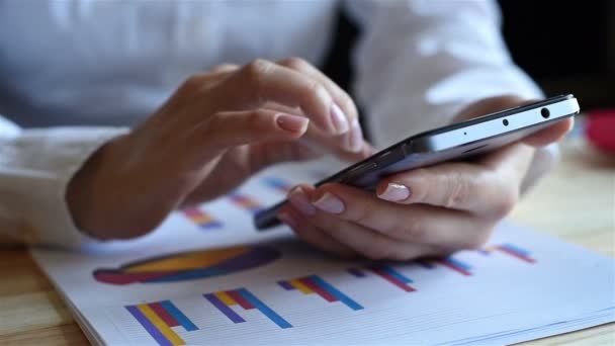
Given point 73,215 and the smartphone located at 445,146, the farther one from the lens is point 73,215.
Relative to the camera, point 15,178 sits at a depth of 52.6 cm.
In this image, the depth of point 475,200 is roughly 47.7 cm.
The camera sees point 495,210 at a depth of 49.0 cm.
